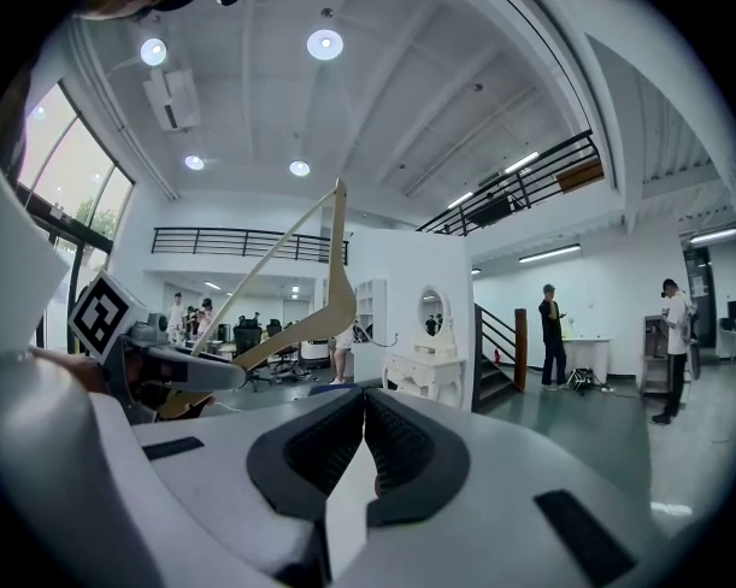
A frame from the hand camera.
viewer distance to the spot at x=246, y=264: 4.20 m
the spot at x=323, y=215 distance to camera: 5.67 m
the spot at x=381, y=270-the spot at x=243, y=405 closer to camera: the spot at x=243, y=405
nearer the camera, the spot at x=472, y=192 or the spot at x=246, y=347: the spot at x=246, y=347
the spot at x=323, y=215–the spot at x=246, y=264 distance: 2.91 m
